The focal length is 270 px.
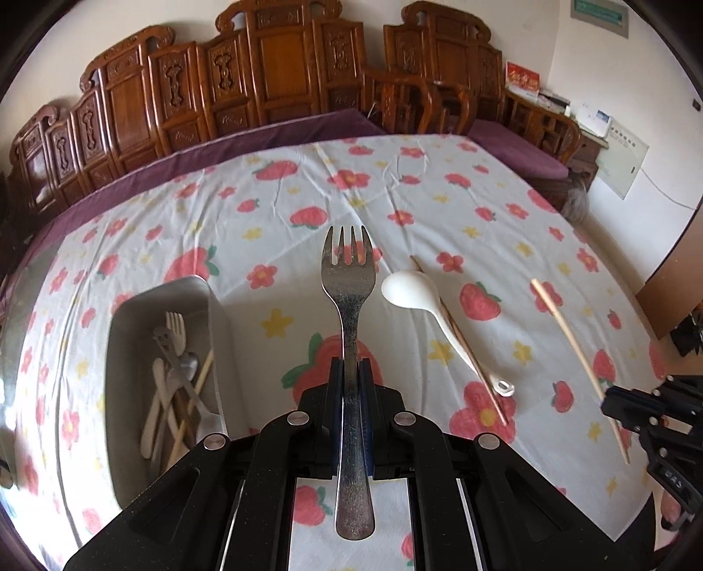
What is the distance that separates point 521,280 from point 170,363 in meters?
0.408

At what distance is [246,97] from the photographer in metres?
0.816

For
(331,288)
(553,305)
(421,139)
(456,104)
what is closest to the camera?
(331,288)

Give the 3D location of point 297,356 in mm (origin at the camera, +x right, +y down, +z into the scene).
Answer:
(-48, 51, 236)

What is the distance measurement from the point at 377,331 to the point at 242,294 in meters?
0.148

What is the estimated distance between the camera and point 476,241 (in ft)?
1.078

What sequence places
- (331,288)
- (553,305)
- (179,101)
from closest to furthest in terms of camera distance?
(331,288)
(553,305)
(179,101)

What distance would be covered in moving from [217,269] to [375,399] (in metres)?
0.277

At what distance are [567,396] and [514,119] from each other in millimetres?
1484

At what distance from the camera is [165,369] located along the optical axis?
21.1cm

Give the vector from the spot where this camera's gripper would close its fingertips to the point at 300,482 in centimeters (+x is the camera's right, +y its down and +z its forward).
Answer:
(-3.9, 10.8, 4.2)

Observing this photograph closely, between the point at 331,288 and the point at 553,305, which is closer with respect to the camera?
the point at 331,288

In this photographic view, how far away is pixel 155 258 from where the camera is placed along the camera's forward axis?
312 mm

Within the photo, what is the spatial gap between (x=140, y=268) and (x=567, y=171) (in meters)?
1.399

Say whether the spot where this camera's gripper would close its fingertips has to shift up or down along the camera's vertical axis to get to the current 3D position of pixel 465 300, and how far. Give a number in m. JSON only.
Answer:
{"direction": "up", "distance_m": 0.034}

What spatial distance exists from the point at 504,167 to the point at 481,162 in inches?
2.34

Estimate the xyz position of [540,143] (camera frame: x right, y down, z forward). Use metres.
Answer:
(0.932, -0.767, 0.918)

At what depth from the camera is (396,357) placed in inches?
9.29

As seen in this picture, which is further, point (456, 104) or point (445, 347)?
point (456, 104)

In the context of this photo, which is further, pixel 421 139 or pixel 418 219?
pixel 421 139

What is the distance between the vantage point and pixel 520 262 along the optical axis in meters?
0.309

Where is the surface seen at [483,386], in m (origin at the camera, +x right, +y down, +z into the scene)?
(0.121, 0.080, 0.218)

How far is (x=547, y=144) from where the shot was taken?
0.886 meters

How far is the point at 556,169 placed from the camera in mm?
768

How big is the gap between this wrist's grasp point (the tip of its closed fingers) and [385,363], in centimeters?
11.0

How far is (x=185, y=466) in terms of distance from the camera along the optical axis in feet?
0.176

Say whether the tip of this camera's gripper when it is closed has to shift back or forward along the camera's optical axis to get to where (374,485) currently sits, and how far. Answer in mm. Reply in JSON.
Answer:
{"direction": "forward", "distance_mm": 41}
